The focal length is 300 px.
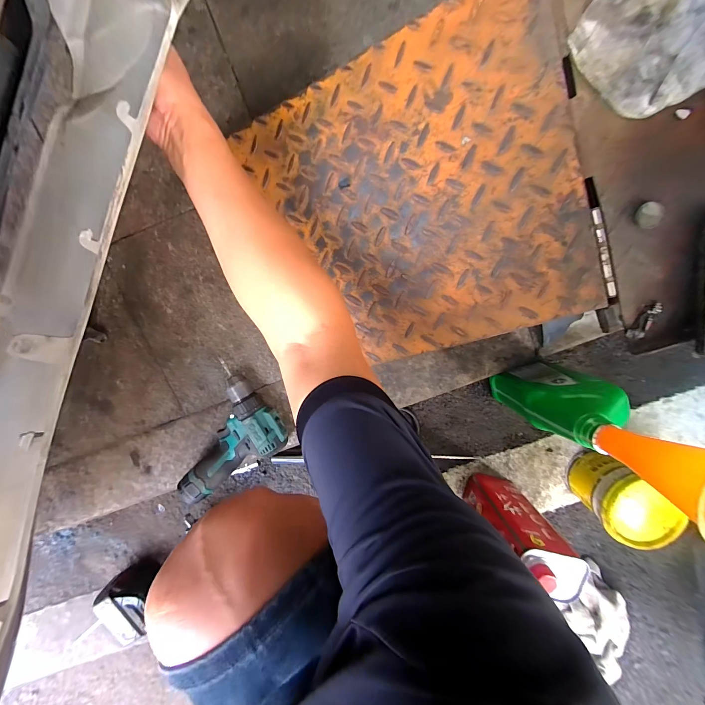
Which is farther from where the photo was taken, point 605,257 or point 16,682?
point 16,682

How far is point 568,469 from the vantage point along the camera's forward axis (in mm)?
573

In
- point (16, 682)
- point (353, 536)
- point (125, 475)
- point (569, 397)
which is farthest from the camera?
point (16, 682)

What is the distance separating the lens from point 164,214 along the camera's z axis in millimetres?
464

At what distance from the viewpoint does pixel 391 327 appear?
0.422m

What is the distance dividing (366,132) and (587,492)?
2.232ft

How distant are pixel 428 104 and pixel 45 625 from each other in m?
1.162

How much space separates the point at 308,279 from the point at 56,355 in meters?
0.218

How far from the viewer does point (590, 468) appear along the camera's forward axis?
1.765ft

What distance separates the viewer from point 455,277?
38.5 cm

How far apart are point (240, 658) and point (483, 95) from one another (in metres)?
0.544

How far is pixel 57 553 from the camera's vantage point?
0.608 metres

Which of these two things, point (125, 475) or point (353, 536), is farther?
point (125, 475)

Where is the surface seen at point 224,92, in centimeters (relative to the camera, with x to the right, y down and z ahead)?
(-18.6, -37.8, 43.7)

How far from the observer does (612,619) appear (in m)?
0.589

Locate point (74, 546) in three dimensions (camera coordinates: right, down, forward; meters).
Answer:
(-0.563, 0.393, 0.607)

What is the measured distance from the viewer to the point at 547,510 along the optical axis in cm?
60.0

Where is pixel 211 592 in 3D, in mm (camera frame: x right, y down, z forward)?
(-95, 162, 203)

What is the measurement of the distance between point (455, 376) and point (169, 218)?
20.80 inches

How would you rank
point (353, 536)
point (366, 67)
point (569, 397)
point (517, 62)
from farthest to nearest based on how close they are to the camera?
point (569, 397), point (366, 67), point (517, 62), point (353, 536)

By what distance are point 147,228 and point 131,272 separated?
0.074 meters

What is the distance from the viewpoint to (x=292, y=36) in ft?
1.385

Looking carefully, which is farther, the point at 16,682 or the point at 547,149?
the point at 16,682
